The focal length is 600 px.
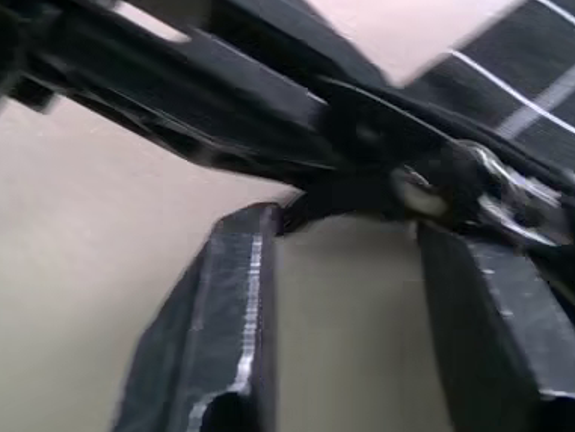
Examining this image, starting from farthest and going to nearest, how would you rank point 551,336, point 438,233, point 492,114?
1. point 492,114
2. point 438,233
3. point 551,336

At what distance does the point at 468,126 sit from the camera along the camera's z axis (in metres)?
0.09

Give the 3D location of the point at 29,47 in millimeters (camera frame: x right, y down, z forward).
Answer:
(-42, -28, 96)

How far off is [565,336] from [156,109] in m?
0.07

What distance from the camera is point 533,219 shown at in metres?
0.08

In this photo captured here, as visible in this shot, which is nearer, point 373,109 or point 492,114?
point 373,109

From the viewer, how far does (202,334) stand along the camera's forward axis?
6.4 centimetres

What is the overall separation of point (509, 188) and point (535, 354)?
1.12 inches

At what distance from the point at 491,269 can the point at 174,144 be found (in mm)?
59

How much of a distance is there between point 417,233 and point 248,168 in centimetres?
3.2

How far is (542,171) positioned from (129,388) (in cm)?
6.2

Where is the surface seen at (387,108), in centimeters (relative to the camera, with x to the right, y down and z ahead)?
(1.5, -1.7, 9.1)

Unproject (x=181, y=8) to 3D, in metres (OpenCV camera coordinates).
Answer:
(-0.019, -0.037, 0.105)

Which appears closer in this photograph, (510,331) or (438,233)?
(510,331)

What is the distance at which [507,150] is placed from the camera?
3.40 inches

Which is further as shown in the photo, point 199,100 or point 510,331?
point 199,100

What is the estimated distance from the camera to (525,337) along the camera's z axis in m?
0.06

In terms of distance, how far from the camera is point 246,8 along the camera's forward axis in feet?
0.32

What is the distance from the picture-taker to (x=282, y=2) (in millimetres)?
101

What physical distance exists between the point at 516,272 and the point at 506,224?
1.0 cm

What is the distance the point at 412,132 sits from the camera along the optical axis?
0.09m

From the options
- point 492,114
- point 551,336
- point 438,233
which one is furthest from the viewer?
point 492,114

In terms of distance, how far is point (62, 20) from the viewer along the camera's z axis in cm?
9.5
